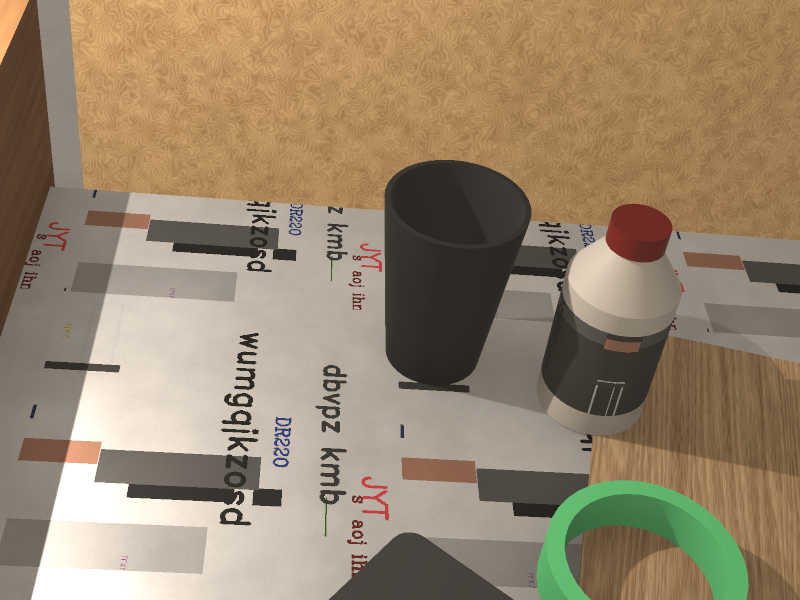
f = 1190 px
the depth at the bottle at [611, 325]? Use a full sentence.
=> The bottle at [611, 325] is at a depth of 581 mm.
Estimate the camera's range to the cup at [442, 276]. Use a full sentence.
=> Seen from the camera, the cup at [442, 276] lies at a depth of 587 mm.
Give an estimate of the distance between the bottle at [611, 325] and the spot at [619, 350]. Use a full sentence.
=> The segment joining the bottle at [611, 325] and the spot at [619, 350] has a length of 17 mm.
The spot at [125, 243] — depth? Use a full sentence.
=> Looking through the camera, the spot at [125, 243] is about 711 mm away.
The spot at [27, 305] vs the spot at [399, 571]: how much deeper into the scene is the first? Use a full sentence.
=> The spot at [27, 305] sits deeper in the scene than the spot at [399, 571], by 120 mm.
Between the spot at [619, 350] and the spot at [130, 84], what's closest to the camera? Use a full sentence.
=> Of the spot at [619, 350] and the spot at [130, 84], the shallower in depth is the spot at [619, 350].
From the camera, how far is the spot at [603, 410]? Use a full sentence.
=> The distance from the camera to the spot at [603, 410] comes out to 618 mm.
